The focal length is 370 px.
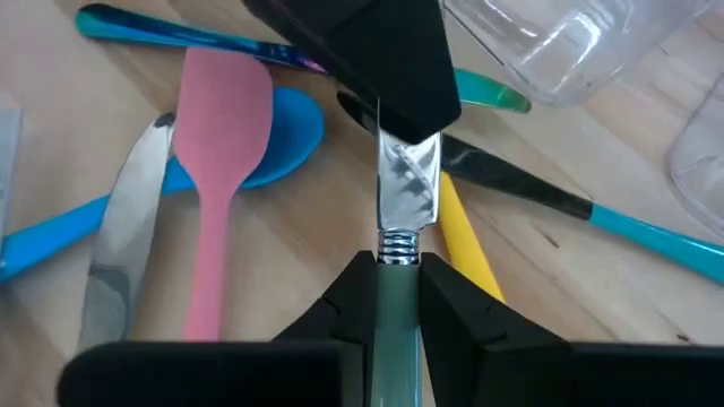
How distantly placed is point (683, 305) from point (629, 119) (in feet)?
0.348

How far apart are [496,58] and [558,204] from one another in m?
0.097

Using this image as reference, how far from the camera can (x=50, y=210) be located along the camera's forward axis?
15.4cm

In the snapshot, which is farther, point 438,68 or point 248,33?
point 248,33

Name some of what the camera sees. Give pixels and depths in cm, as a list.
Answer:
- pale green handle [396,322]: 9.5 cm
- blue spoon [289,126]: 17.0 cm
- pink spatula [221,126]: 15.7 cm

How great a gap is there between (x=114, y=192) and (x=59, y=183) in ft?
0.116

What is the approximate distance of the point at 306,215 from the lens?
0.168 m

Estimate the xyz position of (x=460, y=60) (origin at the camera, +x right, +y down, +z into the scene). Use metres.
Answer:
(0.057, -0.084, 0.213)

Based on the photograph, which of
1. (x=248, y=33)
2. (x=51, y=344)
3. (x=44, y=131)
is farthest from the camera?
(x=248, y=33)

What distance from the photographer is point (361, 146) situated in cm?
18.4

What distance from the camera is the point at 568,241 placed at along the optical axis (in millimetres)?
181

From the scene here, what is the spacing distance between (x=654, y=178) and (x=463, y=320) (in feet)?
0.658

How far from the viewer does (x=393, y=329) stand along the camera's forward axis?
0.095 metres

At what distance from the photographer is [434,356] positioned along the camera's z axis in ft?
0.275

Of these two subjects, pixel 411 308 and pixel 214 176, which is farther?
pixel 214 176

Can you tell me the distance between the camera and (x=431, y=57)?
88mm

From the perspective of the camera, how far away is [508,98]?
183 mm

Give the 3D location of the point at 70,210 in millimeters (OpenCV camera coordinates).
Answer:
(-123, 3, 155)
